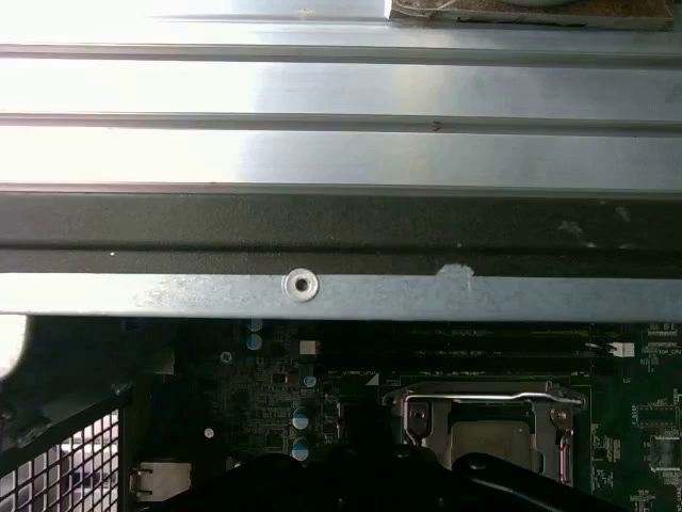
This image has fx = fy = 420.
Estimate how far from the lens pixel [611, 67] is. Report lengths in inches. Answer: 9.6 in
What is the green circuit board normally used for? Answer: Connecting a computer's components
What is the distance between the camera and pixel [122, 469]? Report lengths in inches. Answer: 6.8 in
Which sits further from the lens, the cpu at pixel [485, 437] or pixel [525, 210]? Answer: the cpu at pixel [485, 437]
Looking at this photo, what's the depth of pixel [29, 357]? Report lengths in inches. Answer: 2.6 in
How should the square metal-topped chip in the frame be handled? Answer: Hold it only by its edges and avoid touching the contacts underneath.
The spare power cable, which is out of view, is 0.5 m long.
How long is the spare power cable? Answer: The spare power cable is 0.5 m long.
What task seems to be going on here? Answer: Working on a computer's insides
